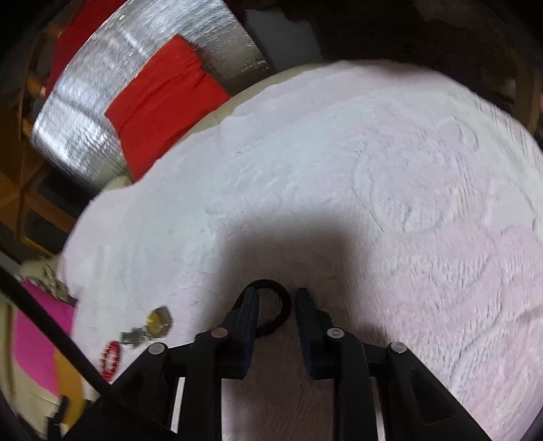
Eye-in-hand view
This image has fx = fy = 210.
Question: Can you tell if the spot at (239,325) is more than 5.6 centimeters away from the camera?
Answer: Yes

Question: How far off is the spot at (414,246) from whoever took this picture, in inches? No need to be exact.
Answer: 4 inches

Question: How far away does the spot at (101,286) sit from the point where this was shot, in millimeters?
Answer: 288 millimeters

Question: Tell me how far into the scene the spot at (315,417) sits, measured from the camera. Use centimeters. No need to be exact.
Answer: 8 centimeters

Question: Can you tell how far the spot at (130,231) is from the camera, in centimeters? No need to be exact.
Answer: 29 centimeters

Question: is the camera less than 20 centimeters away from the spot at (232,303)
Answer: Yes

